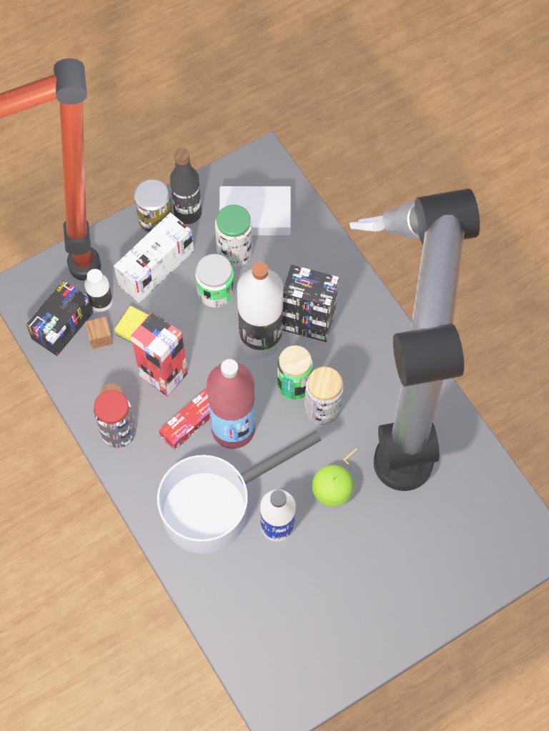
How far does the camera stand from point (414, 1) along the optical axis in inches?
155.96

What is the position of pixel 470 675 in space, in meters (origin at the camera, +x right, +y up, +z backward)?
(0.461, -0.732, -3.184)

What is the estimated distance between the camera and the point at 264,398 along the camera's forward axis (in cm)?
272.9

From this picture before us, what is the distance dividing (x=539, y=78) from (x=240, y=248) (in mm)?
1484

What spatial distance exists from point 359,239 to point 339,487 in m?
1.22

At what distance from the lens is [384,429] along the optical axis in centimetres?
254.3

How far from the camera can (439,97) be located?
3.83 m

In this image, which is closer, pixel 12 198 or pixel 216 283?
pixel 216 283

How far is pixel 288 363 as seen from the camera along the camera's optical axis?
2.62 m

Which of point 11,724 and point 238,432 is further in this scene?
point 11,724

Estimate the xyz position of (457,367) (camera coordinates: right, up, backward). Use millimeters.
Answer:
(299, -3, -2199)

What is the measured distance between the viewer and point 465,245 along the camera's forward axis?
3.64 meters

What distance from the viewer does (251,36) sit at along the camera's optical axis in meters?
3.91

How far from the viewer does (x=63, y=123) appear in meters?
2.34

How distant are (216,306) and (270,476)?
0.38 m

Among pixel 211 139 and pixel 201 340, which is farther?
pixel 211 139

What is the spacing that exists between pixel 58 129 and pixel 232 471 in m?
1.56
